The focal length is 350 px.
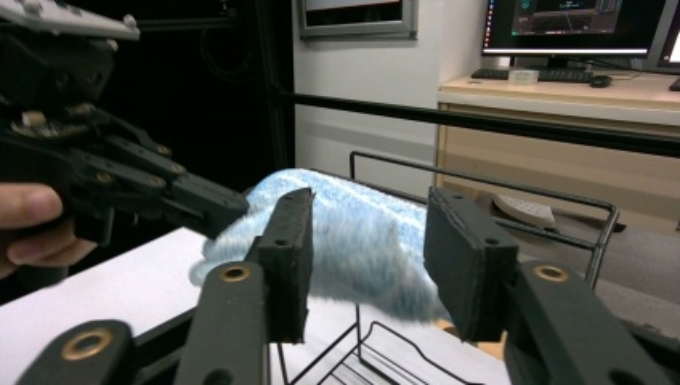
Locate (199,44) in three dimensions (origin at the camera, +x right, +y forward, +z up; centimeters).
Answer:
(-59.1, 146.7, 62.7)

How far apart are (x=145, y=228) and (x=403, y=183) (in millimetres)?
1233

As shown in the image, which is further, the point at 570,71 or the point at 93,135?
the point at 570,71

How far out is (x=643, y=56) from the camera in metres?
1.282

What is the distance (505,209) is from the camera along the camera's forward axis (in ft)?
5.956

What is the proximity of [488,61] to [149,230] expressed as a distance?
180.2cm

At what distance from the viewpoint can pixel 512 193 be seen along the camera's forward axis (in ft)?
4.605

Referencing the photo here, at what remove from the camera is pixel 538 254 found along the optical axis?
1.577m

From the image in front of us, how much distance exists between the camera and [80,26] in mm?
175

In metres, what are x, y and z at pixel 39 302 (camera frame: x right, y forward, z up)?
(-0.464, 0.535, -0.171)

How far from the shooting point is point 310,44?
5.666 feet

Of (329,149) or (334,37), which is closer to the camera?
(334,37)

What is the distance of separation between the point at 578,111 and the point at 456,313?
4.266ft

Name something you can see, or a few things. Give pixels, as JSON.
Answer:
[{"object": "cloth", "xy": [353, 241]}]

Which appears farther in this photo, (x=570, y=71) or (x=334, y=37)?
(x=334, y=37)

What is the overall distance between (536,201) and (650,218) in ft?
1.110

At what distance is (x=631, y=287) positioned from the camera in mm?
1360

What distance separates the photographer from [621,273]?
1437mm
